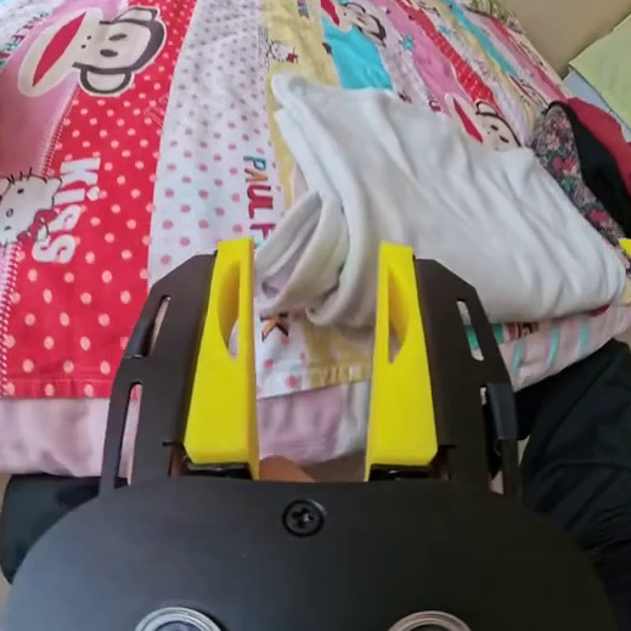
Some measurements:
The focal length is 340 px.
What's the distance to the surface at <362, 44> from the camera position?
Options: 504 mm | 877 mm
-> 504 mm
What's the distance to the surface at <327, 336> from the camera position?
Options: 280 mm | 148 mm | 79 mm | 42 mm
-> 280 mm
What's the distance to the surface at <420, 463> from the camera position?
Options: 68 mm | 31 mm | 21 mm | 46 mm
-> 68 mm
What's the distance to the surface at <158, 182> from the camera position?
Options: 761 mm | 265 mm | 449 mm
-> 265 mm
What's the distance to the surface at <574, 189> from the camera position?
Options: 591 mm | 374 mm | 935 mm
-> 591 mm
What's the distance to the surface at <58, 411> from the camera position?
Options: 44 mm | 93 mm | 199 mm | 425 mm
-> 199 mm
